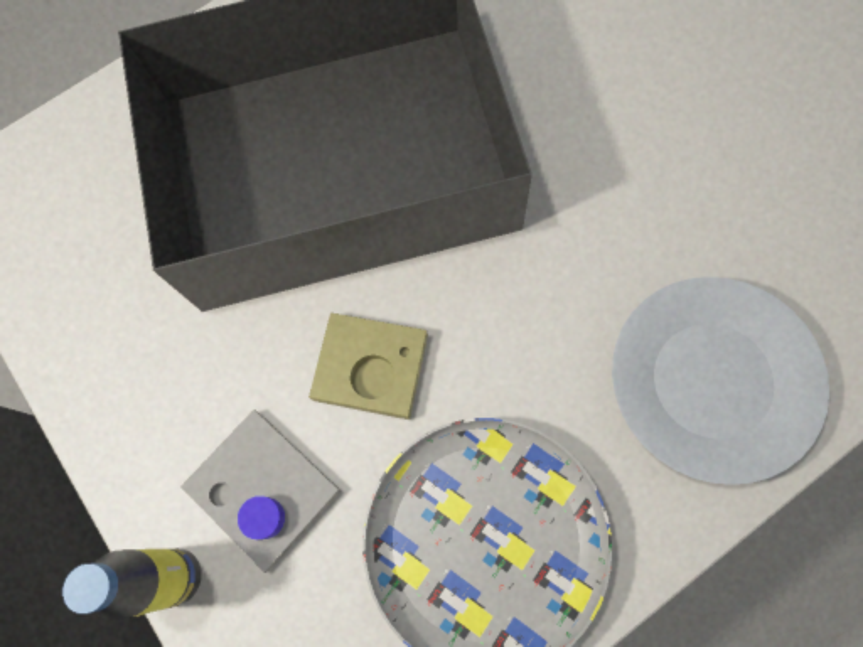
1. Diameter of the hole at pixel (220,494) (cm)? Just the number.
2.0
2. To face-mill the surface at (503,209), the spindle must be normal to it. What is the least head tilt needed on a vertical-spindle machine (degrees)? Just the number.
90
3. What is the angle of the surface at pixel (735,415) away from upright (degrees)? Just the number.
90
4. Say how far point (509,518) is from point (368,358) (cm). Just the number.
18.3
